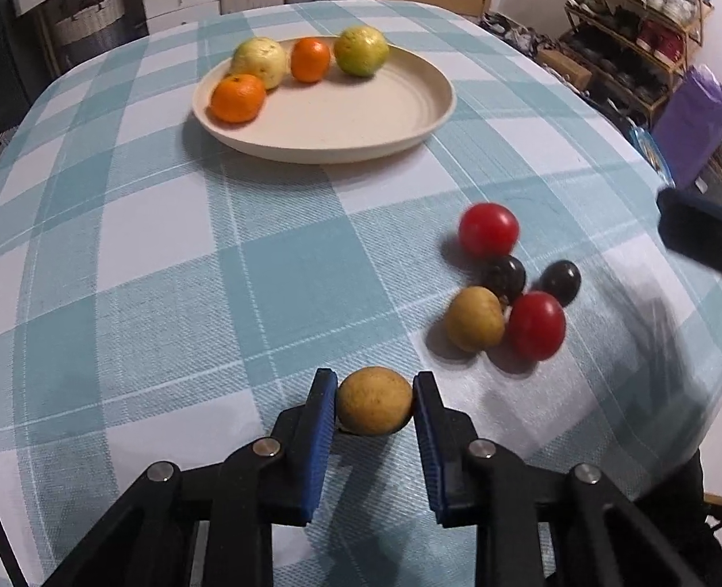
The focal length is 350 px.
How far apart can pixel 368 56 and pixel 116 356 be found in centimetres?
29.5

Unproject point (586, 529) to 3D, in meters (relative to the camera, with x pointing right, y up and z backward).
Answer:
(0.042, -0.046, -0.045)

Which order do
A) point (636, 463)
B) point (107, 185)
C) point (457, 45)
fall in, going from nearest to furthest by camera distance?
point (636, 463) < point (107, 185) < point (457, 45)

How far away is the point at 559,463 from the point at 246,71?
1.115ft

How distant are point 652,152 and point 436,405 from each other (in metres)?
1.213

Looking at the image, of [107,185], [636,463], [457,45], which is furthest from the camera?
[457,45]

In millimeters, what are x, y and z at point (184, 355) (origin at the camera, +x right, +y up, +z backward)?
(-86, -30, -155)

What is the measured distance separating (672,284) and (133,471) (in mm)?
382

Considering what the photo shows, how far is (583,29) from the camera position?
1.209 m

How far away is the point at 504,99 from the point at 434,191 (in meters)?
0.191

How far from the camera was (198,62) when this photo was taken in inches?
12.41

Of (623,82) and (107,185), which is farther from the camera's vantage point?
(623,82)

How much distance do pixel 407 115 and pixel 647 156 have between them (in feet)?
3.115

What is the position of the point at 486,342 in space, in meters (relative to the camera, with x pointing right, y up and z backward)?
(0.056, -0.022, -0.150)

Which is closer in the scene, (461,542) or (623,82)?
(461,542)

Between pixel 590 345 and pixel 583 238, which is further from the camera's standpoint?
pixel 583 238

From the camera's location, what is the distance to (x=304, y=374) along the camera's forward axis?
0.513 ft

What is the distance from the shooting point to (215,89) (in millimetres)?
218

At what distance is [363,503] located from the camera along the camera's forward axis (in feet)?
0.421

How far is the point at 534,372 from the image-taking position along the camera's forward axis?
0.165m

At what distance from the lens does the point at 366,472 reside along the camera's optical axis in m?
0.136

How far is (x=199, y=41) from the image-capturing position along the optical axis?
0.357 metres

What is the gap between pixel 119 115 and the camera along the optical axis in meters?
0.258
